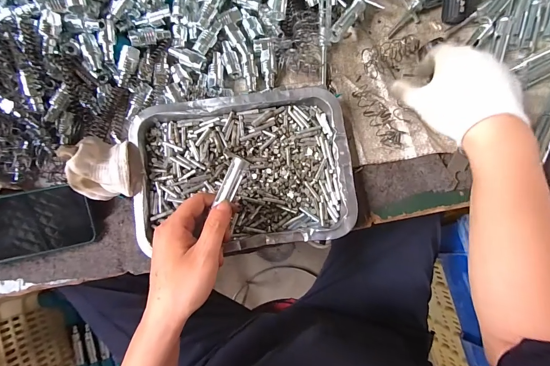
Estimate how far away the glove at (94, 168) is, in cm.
34.1
